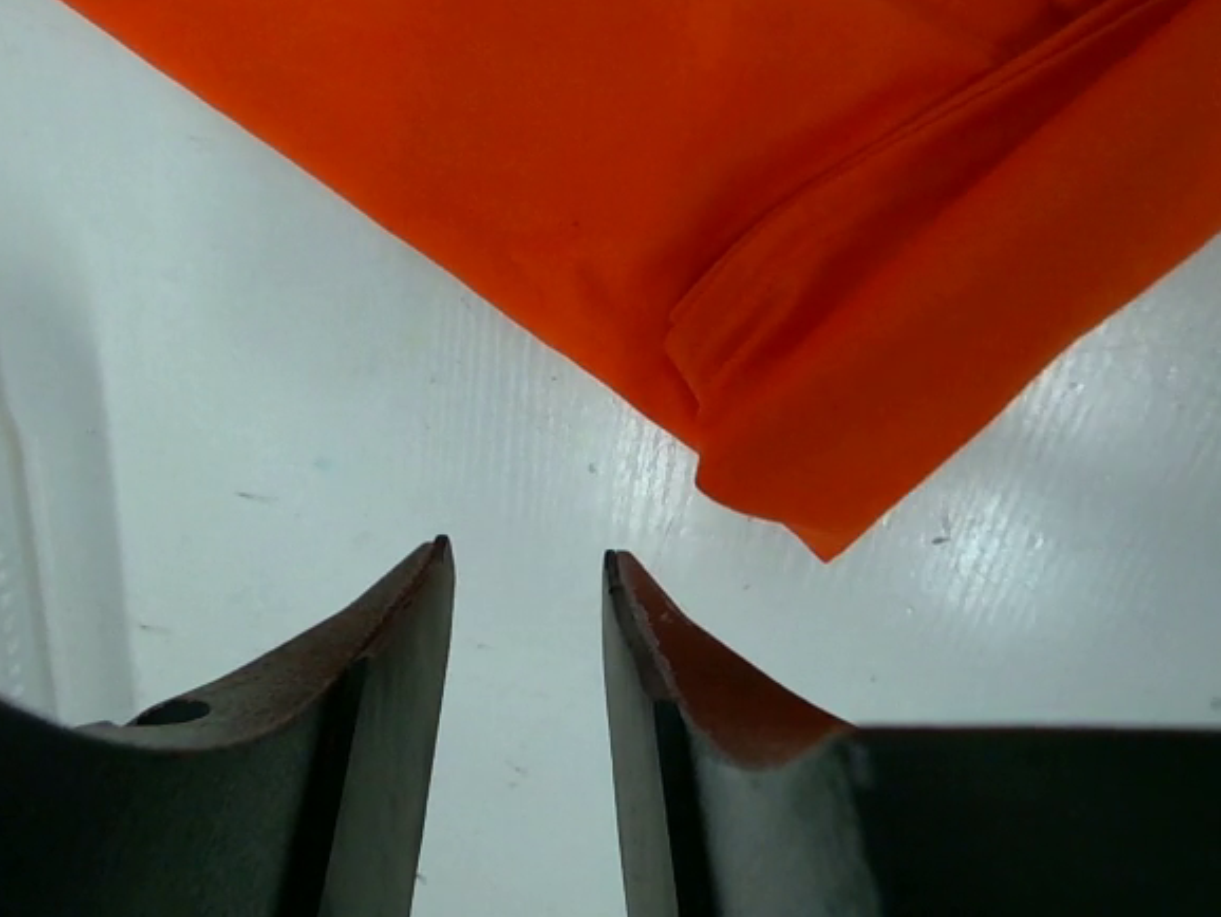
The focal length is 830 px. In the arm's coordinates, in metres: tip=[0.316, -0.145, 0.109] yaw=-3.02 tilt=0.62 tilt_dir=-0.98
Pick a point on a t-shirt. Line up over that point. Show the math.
T-shirt: at (772, 189)
Spot straight below the gripper: (646, 425)
Error right in the image ≈ 0.029 m
Error up in the image ≈ 0.065 m
Image right, in the arm's axes = (cos(yaw), sin(yaw)) = (cos(-3.02), sin(-3.02)) = (-0.993, -0.121)
Image up, in the arm's axes = (-sin(yaw), cos(yaw)) = (0.121, -0.993)
Move = error right · image right + error up · image up = 0.029 · (-0.993, -0.121) + 0.065 · (0.121, -0.993) = (-0.021, -0.068) m
Goal = tip + move = (0.316, -0.145) + (-0.021, -0.068) = (0.295, -0.213) m
Distance to move = √((-0.021)² + (-0.068)²) = 0.071 m
Lined up already (within 0.02 m)? 0.071 ≥ 0.02, so no
